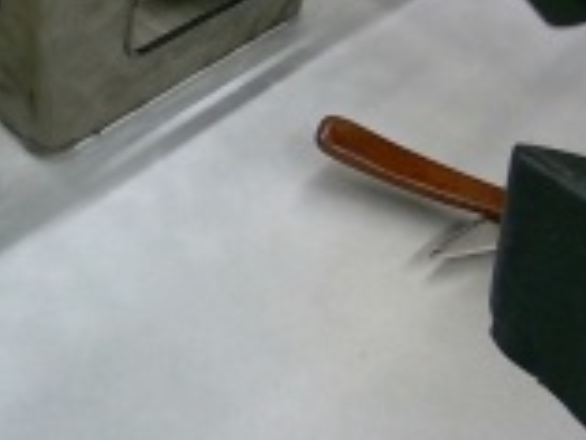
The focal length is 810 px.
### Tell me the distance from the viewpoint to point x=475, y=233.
295 mm

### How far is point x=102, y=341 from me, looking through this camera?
240 mm

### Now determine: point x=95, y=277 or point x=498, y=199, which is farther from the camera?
Point x=498, y=199

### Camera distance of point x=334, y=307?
270 mm

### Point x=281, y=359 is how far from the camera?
252 mm

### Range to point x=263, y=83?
329 mm

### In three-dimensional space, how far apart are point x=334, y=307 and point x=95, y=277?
77 mm

